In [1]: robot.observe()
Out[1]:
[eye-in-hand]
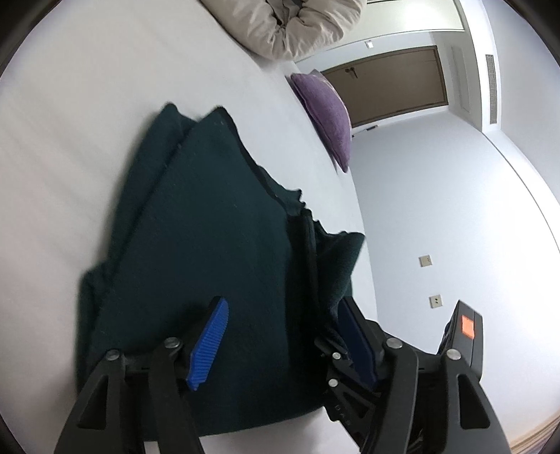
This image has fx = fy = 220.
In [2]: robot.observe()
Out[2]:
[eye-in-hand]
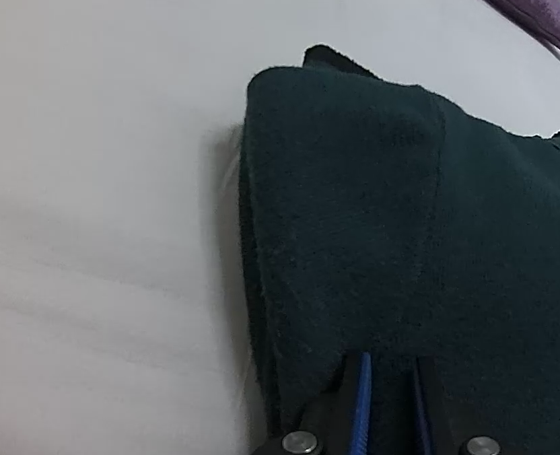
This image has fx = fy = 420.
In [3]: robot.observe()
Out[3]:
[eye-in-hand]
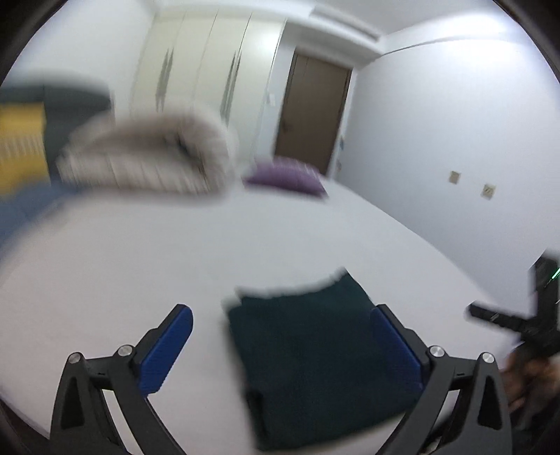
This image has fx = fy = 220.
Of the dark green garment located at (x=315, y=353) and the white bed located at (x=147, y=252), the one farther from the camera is the white bed.
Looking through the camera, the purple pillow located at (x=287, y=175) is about 1.02 metres away.
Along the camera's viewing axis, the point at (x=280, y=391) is 0.18 metres out.
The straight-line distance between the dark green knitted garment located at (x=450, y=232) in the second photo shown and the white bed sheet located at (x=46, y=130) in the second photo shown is 0.16 metres.
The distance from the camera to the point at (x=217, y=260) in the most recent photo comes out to 0.44 metres.
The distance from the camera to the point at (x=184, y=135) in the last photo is 0.69 metres.
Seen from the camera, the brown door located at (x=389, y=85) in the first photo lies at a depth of 2.04 metres.
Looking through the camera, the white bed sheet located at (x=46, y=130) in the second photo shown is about 0.14 metres away.
